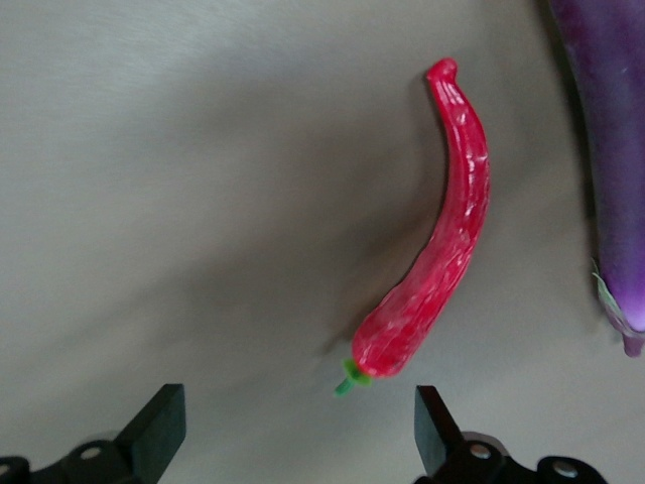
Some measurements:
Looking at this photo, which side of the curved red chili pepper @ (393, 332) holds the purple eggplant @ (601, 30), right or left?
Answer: right
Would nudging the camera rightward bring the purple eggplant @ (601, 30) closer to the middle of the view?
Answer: yes
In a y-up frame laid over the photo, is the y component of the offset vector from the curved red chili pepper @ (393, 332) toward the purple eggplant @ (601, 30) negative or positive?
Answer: positive
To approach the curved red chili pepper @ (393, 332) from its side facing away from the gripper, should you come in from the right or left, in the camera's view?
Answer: right
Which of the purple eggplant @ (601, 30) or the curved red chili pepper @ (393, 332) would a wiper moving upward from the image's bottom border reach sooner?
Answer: the curved red chili pepper
